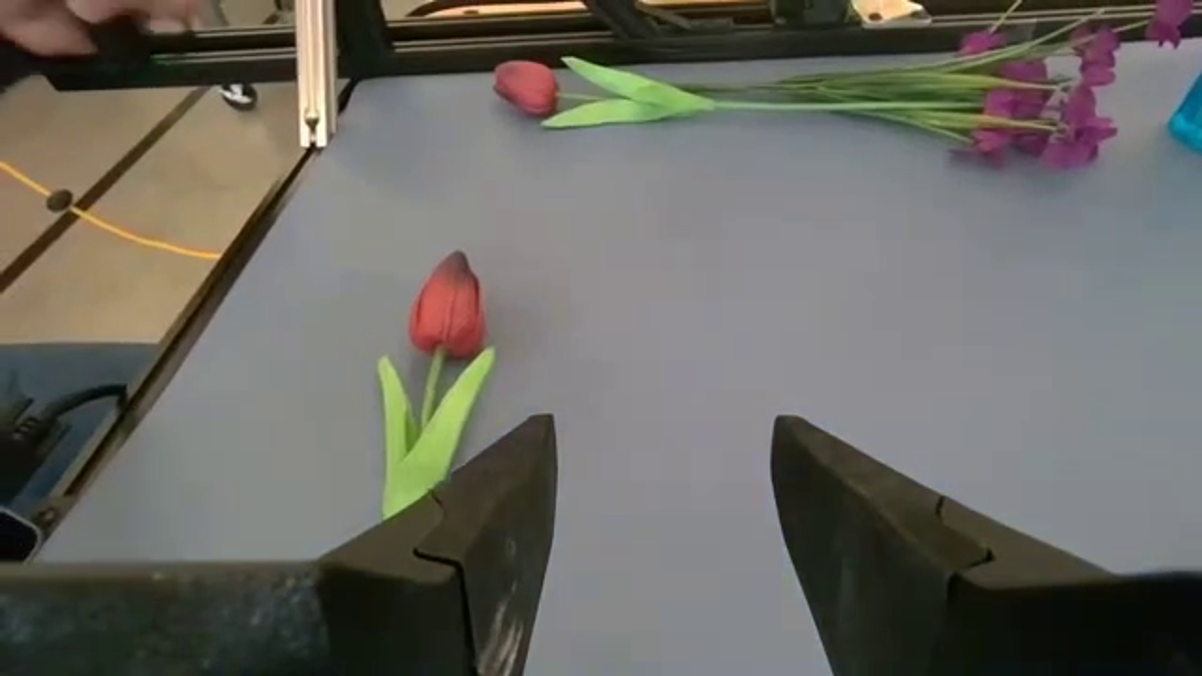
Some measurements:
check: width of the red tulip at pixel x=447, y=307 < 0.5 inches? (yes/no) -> no
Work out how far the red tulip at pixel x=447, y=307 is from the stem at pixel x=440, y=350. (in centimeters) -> The distance is about 2.0 centimeters.
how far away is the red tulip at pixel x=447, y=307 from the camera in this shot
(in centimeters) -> It's 26.7 centimeters away.
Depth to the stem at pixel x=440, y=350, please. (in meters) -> That's 0.270 meters.
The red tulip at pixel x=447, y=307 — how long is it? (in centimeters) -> 4.6 centimeters.
